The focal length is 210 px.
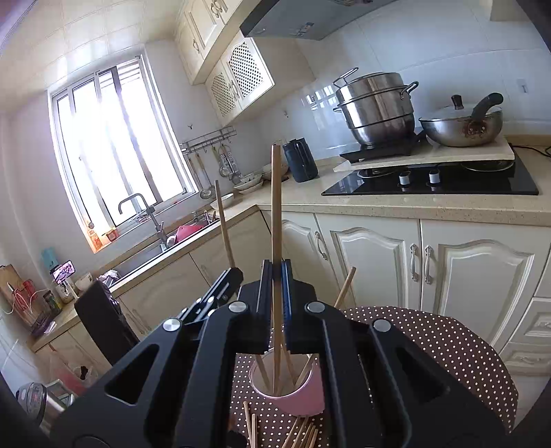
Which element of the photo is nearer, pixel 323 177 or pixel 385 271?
pixel 385 271

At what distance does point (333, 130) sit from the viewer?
1.207 metres

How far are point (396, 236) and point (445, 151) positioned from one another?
0.971ft

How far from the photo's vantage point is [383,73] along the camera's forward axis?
0.523 metres

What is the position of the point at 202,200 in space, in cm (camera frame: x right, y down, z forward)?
(-53.1, -9.5, 147.1)

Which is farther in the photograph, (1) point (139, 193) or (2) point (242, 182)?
(2) point (242, 182)

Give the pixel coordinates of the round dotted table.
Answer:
(448,348)

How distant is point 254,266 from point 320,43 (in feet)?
4.258

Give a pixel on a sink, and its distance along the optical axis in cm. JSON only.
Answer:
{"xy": [152, 248], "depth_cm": 124.3}

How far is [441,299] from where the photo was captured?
1.524ft

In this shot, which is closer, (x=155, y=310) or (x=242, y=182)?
(x=155, y=310)

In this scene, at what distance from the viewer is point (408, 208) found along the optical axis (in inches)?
17.93

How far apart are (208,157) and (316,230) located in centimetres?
106.0

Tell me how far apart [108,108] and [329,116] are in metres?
1.638

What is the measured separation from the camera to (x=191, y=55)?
1136mm

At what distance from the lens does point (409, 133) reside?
59.3 cm

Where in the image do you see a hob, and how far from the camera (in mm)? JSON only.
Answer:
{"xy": [430, 183], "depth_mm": 482}

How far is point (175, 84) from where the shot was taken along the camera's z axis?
1294mm

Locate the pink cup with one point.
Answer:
(303, 396)

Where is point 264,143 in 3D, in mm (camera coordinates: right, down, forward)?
(-99, -587, 1737)

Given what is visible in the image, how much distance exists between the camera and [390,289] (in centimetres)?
63.8
